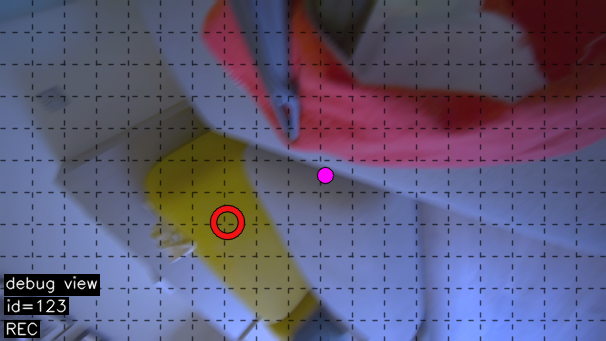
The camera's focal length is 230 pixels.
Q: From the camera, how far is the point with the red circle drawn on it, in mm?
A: I'd say 935 millimeters.
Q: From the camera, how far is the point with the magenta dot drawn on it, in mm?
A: It's roughly 596 millimeters from the lens.
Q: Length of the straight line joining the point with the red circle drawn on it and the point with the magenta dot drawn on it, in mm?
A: Close to 532 millimeters.
